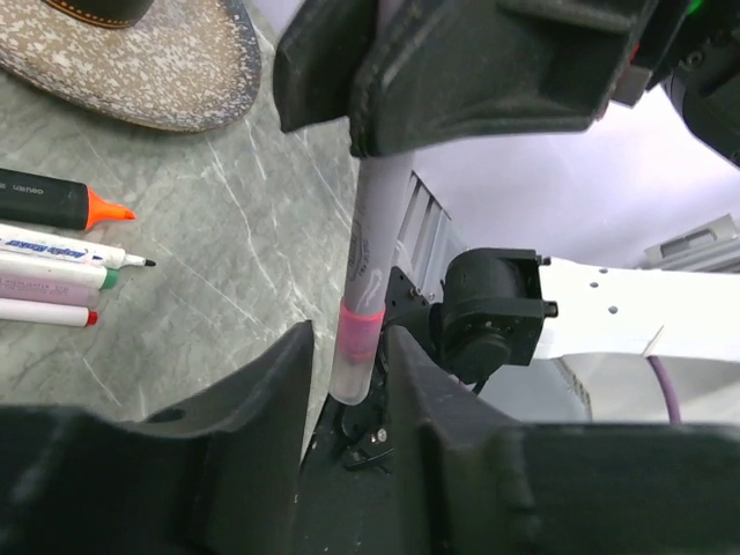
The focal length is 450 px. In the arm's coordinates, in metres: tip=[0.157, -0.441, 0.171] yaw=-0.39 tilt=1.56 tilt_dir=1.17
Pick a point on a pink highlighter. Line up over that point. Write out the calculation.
Pink highlighter: at (31, 294)
Where the gripper would land: (135, 436)
Offset right in the picture ~ -0.072 m
Offset up in the picture ~ 0.046 m
Picture right, in the arm's axes = (cos(yaw), sin(yaw)) = (cos(-0.39), sin(-0.39)) = (0.925, -0.380)
Picture up, in the arm's axes = (-sin(yaw), cos(yaw)) = (0.380, 0.925)
Move = offset right * picture right + offset up * picture up = -0.072 * (0.925, -0.380) + 0.046 * (0.380, 0.925) = (-0.049, 0.070) m
Target = tip + move = (0.157, -0.441) + (-0.049, 0.070) = (0.108, -0.371) m
Length of the move = sqrt((-0.049)**2 + 0.070**2) = 0.085 m
Lined up before the move (within 0.02 m)? 0.085 >= 0.02, so no
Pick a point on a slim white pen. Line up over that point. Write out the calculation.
Slim white pen: at (73, 249)
Where the gripper would land: (135, 436)
Offset right in the picture ~ -0.067 m
Offset up in the picture ~ 0.075 m
Picture right, in the arm's axes = (cos(yaw), sin(yaw)) = (cos(-0.39), sin(-0.39)) = (0.925, -0.380)
Picture up, in the arm's axes = (-sin(yaw), cos(yaw)) = (0.380, 0.925)
Move = offset right * picture right + offset up * picture up = -0.067 * (0.925, -0.380) + 0.075 * (0.380, 0.925) = (-0.033, 0.095) m
Target = tip + move = (0.157, -0.441) + (-0.033, 0.095) = (0.124, -0.346) m
Length of the move = sqrt((-0.033)**2 + 0.095**2) = 0.101 m
Lined up before the move (within 0.02 m)? 0.101 >= 0.02, so no
